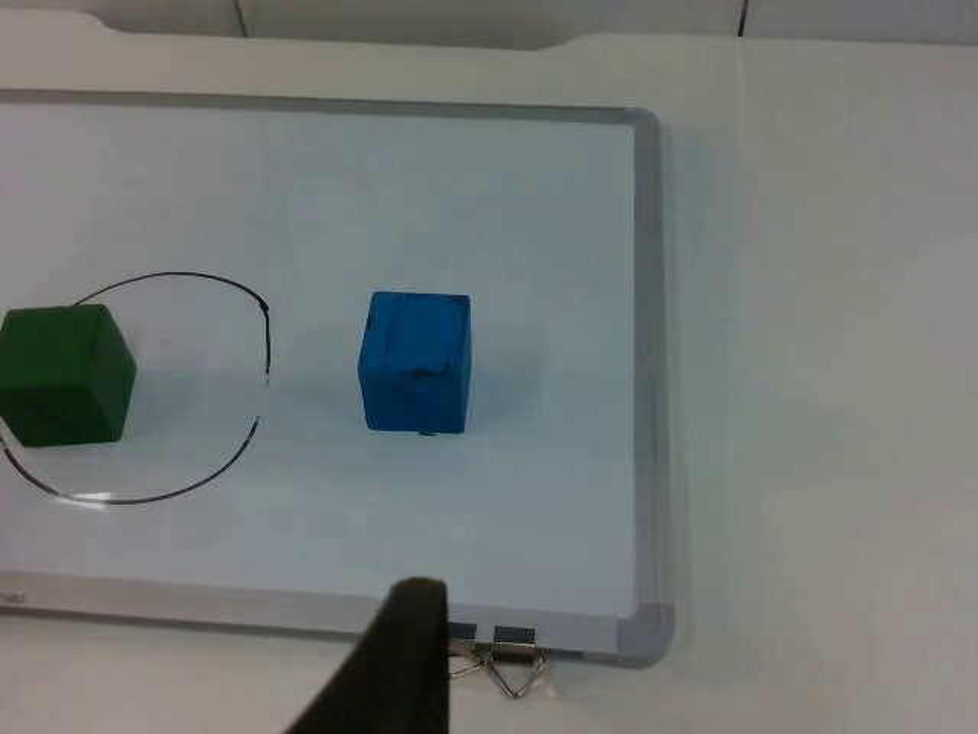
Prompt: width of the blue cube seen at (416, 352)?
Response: approximately 0.052 metres

